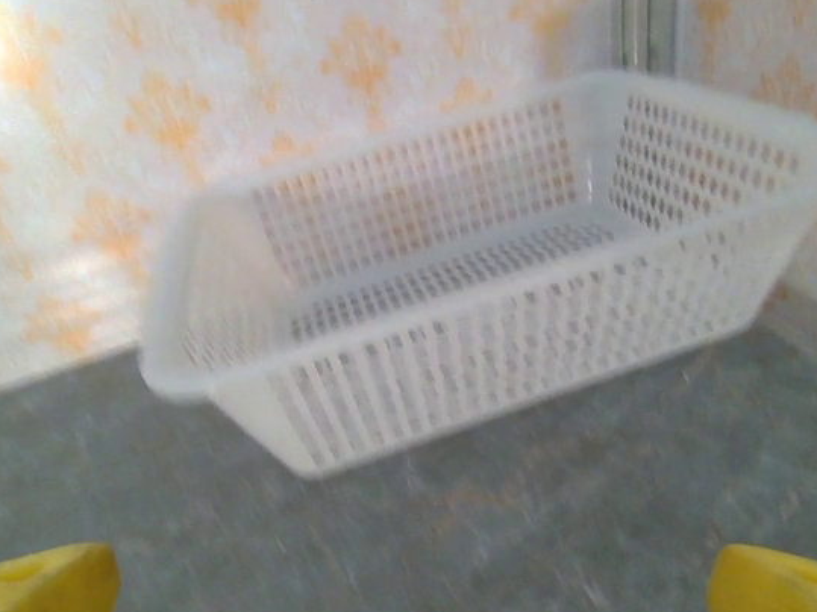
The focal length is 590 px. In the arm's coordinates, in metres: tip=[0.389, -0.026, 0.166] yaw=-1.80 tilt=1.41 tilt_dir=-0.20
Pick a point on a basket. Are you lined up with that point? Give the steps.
Basket: pixel (484, 296)
Where the gripper would land if lowered vertically: below the picture
Gap right in the picture ≈ 0.020 m
Gap up in the picture ≈ 0.152 m
Picture right, in the arm's axes = (cos(yaw), sin(yaw)) = (cos(-1.80), sin(-1.80)) = (-0.227, -0.974)
Picture up, in the arm's axes = (-sin(yaw), cos(yaw)) = (0.974, -0.227)
Move = gap right · picture right + gap up · picture up = 0.020 · (-0.227, -0.974) + 0.152 · (0.974, -0.227) = (0.144, -0.054) m
New position = tip + move = (0.389, -0.026) + (0.144, -0.054) = (0.533, -0.080) m
Length of the move = √(0.144² + (-0.054)²) = 0.154 m
Lined up (within 0.02 m)? 0.154 ≥ 0.02, so no
